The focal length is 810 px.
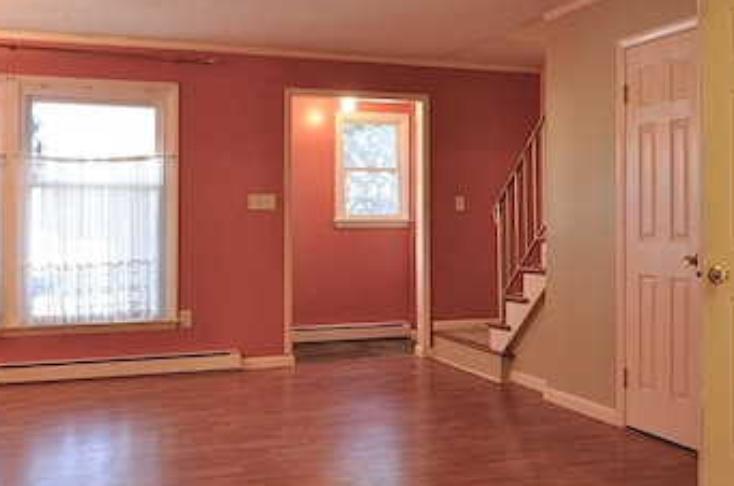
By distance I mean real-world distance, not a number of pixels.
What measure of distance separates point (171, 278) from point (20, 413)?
1.59 meters

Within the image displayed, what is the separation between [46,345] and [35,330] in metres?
0.14

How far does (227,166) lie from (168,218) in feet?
2.01

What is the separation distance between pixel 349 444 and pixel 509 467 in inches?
34.7

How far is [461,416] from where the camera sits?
4880 millimetres

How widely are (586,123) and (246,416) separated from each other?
2.71m

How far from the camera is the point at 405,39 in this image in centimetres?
607

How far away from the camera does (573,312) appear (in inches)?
199

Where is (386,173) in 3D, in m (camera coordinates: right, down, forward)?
(0.20, -0.71, 8.22)

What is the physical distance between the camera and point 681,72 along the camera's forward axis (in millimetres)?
4136

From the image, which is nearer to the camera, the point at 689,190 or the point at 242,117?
the point at 689,190

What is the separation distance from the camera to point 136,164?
242 inches

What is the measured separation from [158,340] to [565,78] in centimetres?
357

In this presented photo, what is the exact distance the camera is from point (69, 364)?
602cm

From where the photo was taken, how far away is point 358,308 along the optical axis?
8.10m

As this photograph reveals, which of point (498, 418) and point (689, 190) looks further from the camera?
point (498, 418)

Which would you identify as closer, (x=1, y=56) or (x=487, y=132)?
(x=1, y=56)

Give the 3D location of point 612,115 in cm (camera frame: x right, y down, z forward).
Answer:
(143, -75, 467)

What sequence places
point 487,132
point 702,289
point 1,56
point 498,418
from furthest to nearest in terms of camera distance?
point 487,132 > point 1,56 > point 498,418 > point 702,289

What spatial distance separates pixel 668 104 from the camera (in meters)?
4.21

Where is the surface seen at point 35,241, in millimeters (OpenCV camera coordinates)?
(-2390, -12, 5924)

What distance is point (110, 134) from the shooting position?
243 inches

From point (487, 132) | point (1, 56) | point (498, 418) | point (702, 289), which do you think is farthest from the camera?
point (487, 132)
